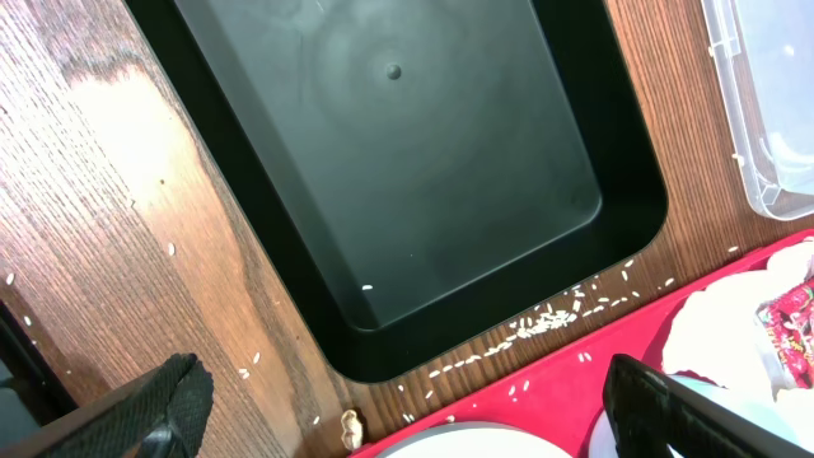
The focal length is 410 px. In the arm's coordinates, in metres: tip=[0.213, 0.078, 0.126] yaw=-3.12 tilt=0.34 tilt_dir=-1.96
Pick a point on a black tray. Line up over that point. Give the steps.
Black tray: pixel (396, 153)
Spot straight below the gripper: (371, 256)
Error right in the image ~ 0.013 m
Error up in the image ~ 0.057 m
Image right, in the arm's axes = (cos(yaw), sin(yaw)) = (cos(-3.12), sin(-3.12)) = (-1.000, -0.022)
Image up, in the arm's axes = (-sin(yaw), cos(yaw)) = (0.022, -1.000)
Move = error right * image right + error up * image up = 0.013 * (-1.000, -0.022) + 0.057 * (0.022, -1.000) = (-0.012, -0.057) m
Target = tip + move = (0.213, 0.078) + (-0.012, -0.057) = (0.201, 0.021) m
Length of the move = sqrt((-0.012)**2 + (-0.057)**2) = 0.058 m
Lined up before moving (within 0.02 m)? 0.058 >= 0.02, so no
